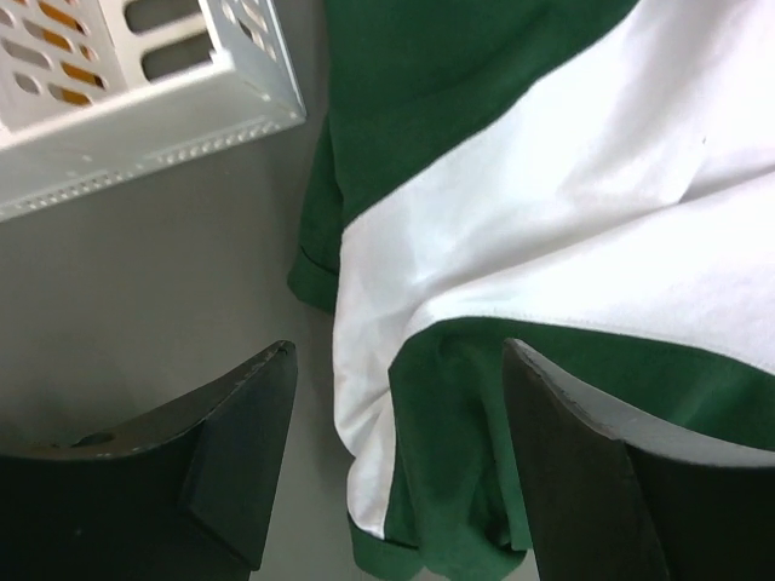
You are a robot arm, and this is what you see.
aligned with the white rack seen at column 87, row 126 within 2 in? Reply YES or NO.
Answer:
NO
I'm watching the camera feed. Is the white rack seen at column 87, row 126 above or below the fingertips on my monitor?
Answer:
above
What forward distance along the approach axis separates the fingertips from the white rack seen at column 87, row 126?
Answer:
about 6.2 cm
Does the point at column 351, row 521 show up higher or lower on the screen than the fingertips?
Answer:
lower
